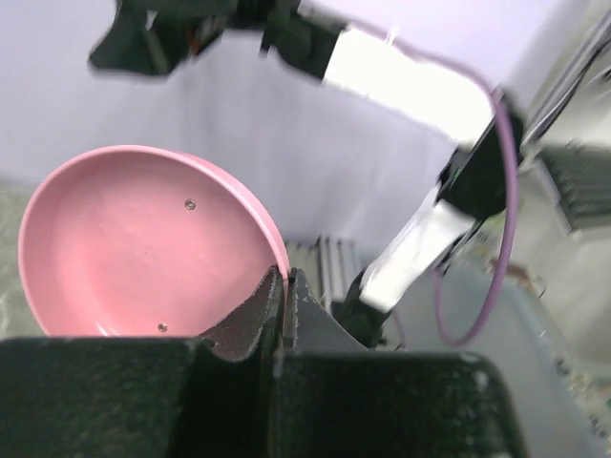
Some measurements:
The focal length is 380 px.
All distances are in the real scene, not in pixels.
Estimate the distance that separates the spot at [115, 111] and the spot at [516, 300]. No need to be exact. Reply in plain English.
About 99 cm, straight-line.

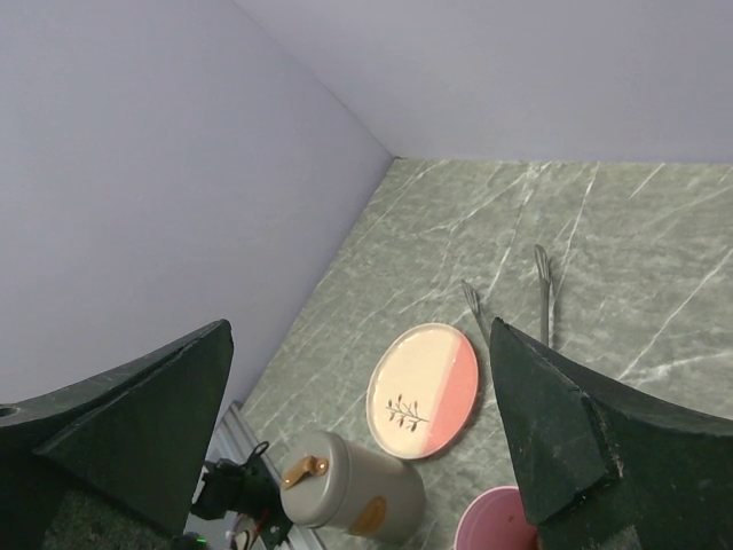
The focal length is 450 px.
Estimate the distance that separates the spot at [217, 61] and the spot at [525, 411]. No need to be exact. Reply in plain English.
About 96 cm, straight-line.

